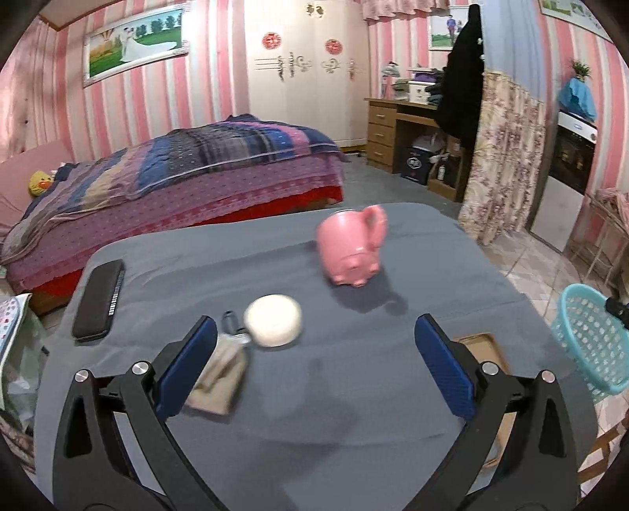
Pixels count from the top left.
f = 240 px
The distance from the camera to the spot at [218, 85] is seven feet.
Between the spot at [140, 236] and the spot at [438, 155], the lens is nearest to the spot at [140, 236].
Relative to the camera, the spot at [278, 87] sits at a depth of seven feet.
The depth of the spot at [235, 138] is three feet.
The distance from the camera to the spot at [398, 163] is seven feet.
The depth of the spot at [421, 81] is six feet.
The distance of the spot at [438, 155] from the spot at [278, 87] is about six feet.
